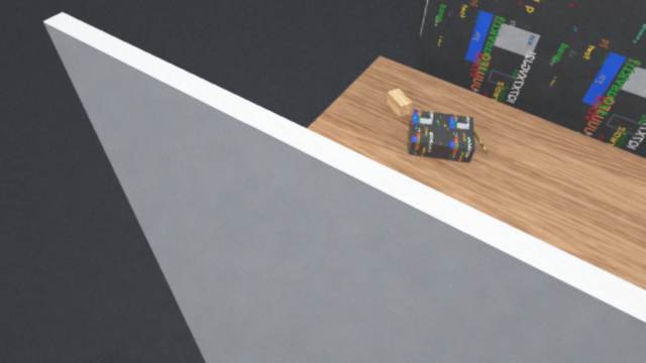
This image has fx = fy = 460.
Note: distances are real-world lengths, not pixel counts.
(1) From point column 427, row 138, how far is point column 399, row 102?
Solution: 12.7 centimetres.
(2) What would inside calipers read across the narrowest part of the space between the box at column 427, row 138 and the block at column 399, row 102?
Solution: 2.8 centimetres.
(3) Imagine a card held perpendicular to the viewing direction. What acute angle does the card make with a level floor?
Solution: 40 degrees.
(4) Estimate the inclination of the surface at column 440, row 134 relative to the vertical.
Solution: 90 degrees.
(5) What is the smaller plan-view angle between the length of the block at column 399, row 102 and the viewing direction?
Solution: 28 degrees.
